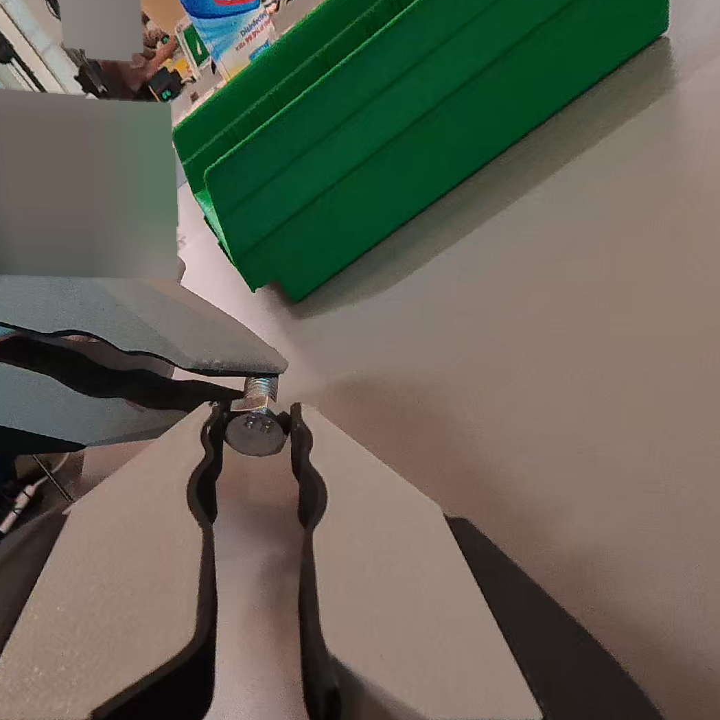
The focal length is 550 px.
farther object (the green bin at pixel (x=456, y=102) | the spot at pixel (x=701, y=181)) - the green bin at pixel (x=456, y=102)
depth reading for the tabletop at pixel (x=669, y=373) - 215 millimetres
nearer of the spot at pixel (x=274, y=163) and the spot at pixel (x=269, y=500) - the spot at pixel (x=269, y=500)
the spot at pixel (x=591, y=611) depth from viewpoint - 161 millimetres
camera depth of the spot at pixel (x=515, y=45) - 361 millimetres
distance from camera to the spot at pixel (x=230, y=121) - 507 millimetres
distance from camera to the spot at pixel (x=307, y=356) - 331 millimetres
